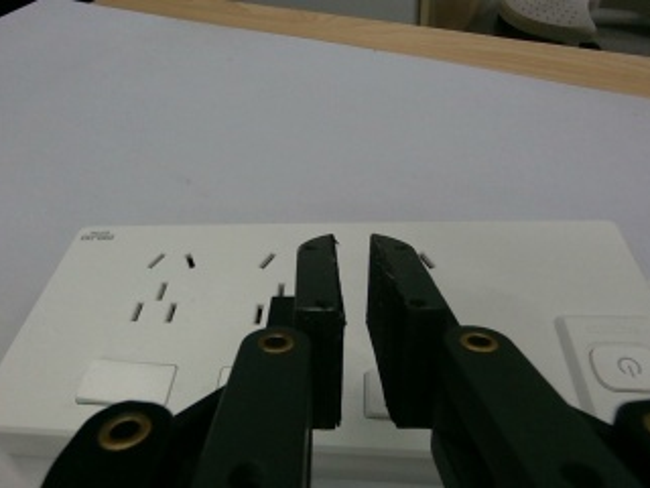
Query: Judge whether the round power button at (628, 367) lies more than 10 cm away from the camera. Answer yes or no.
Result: yes
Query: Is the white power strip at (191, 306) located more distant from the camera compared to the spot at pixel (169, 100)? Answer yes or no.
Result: no
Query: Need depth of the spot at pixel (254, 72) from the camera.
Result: 31.9 cm
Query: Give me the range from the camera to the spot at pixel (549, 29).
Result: 146.0 cm
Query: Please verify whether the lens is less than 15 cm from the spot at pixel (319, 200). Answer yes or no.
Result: no
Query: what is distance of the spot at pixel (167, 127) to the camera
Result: 27.9 cm
